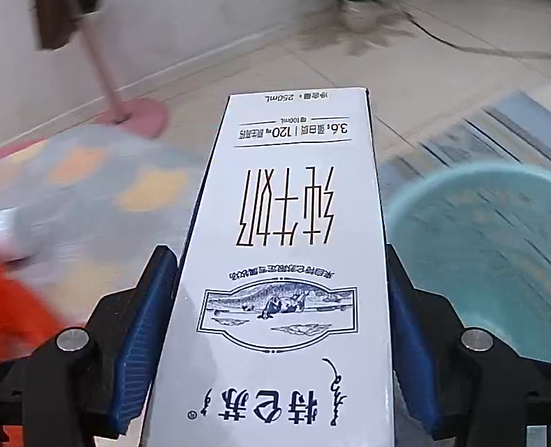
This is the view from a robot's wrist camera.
distance from camera to the pale teal basket seen at x=508, y=259? Answer in inches. Roughly is fine. Use a full sentence.

The pale teal basket seen at x=508, y=259 is at a depth of 18 inches.

For this photo, is the spot at x=126, y=169 or the white milk carton seen at x=285, y=273 closer to the camera? Use a full sentence.

Of the spot at x=126, y=169 and the white milk carton seen at x=285, y=273, nearest the camera position is the white milk carton seen at x=285, y=273.

What is the Euclidean distance between the pale teal basket seen at x=508, y=259 and the white milk carton seen at x=285, y=273? Answer in inches. Roughly is fine. Use a full sentence.

The actual distance between the pale teal basket seen at x=508, y=259 and the white milk carton seen at x=285, y=273 is close to 18 inches.

How far into the scene is the spot at x=292, y=180, counting from the camera? Answer in inches. Roughly is fine. Use a full sentence.

The z-distance from the camera to the spot at x=292, y=180 is 5 inches.

distance camera the spot at x=55, y=79
Answer in inches. Roughly is fine. Use a full sentence.

Measured from the camera, the spot at x=55, y=79 is 62 inches away.

